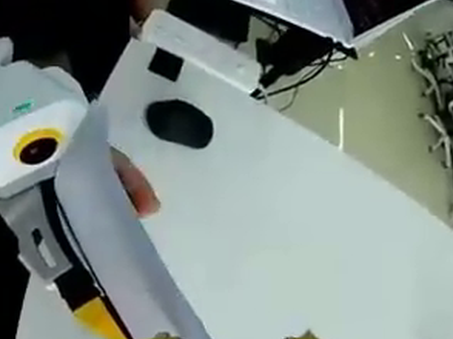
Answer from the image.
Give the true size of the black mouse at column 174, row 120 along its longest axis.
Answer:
10.0cm
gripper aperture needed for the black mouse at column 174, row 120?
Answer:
6.0cm
